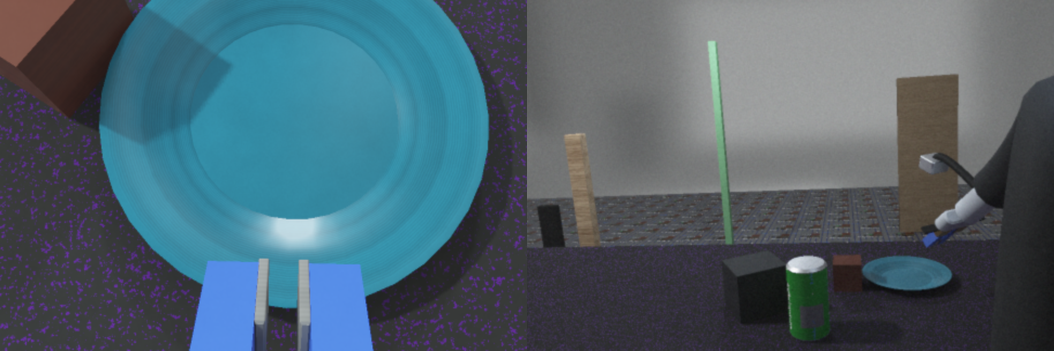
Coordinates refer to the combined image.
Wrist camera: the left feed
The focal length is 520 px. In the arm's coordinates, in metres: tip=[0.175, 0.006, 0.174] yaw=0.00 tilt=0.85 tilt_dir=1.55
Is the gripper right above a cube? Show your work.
Cube: pixel (30, 7)
Where the gripper would land if it went straight down: (278, 294)
Gap right in the image: about -0.103 m
Gap up in the image: about 0.108 m
Image right, in the arm's axes = (cos(yaw), sin(yaw)) = (cos(0.00), sin(0.00)) = (1.000, 0.000)
Image up, in the arm's axes = (-sin(yaw), cos(yaw)) = (0.000, 1.000)
Move = gap right * image right + gap up * image up = -0.103 * (1.000, 0.000) + 0.108 * (0.000, 1.000) = (-0.103, 0.108) m
Target = tip + move = (0.175, 0.006) + (-0.103, 0.108) = (0.072, 0.114) m
Length of the move = sqrt((-0.103)^2 + 0.108^2) = 0.149 m
Lined up (within 0.02 m)? 0.149 >= 0.02, so no
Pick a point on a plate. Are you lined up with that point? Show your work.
Plate: pixel (294, 118)
Where the gripper would land if it went straight down: (278, 294)
Gap right in the image: about 0.006 m
Gap up in the image: about 0.084 m
Image right, in the arm's axes = (cos(yaw), sin(yaw)) = (cos(0.00), sin(0.00)) = (1.000, 0.000)
Image up, in the arm's axes = (-sin(yaw), cos(yaw)) = (0.000, 1.000)
Move = gap right * image right + gap up * image up = 0.006 * (1.000, 0.000) + 0.084 * (0.000, 1.000) = (0.006, 0.084) m
Target = tip + move = (0.175, 0.006) + (0.006, 0.084) = (0.181, 0.090) m
Length of the move = sqrt(0.006^2 + 0.084^2) = 0.084 m
Lined up (within 0.02 m)? 0.084 >= 0.02, so no
